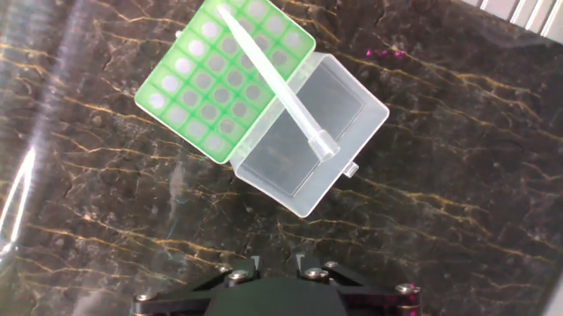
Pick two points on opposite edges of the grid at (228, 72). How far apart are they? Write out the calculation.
Real size ≈ 8.5 cm
Edges: (180, 35), (269, 104)
Size in the image = √((269 - 180)² + (104 - 35)²) = 113 px
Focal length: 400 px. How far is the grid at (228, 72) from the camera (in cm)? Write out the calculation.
Depth = focal length × real size / size in the image = 400 × 8.5 / 113 = 30.1 cm
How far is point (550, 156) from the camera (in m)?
0.48
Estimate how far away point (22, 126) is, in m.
0.43
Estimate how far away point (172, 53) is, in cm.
30.3
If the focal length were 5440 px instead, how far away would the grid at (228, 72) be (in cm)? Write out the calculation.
Depth = focal length × real size / size in the image = 5440 × 8.5 / 113 = 409.2 cm
